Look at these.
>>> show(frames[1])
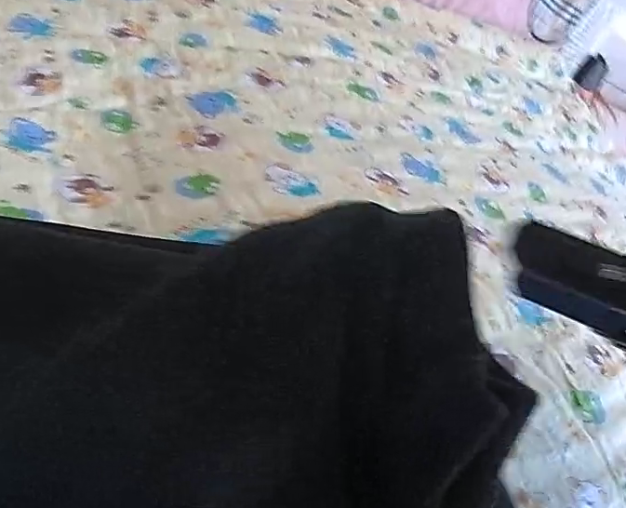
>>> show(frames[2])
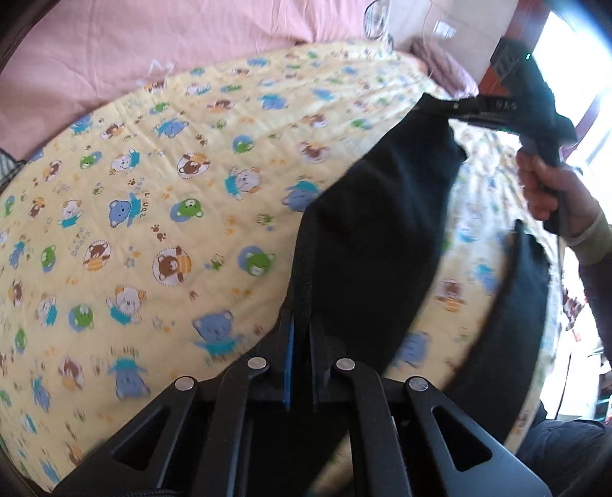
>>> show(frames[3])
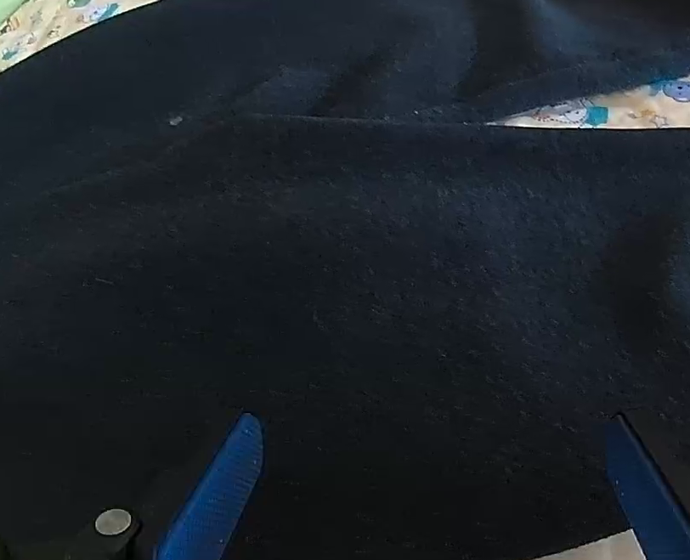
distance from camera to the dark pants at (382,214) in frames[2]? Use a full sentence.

The dark pants at (382,214) in frames[2] sits 17.3 cm from the camera.

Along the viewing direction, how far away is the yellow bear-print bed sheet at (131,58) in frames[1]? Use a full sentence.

The depth at the yellow bear-print bed sheet at (131,58) in frames[1] is 40.0 cm.

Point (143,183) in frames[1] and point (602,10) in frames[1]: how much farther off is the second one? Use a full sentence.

Depth-wise, point (602,10) in frames[1] exceeds point (143,183) in frames[1] by 50.5 cm.

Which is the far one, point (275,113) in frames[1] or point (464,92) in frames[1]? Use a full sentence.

Given point (275,113) in frames[1] and point (464,92) in frames[1], the farther one from the lens is point (464,92) in frames[1].

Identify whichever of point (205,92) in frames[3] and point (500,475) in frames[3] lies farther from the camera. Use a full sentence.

Given point (205,92) in frames[3] and point (500,475) in frames[3], the farther one from the lens is point (205,92) in frames[3].

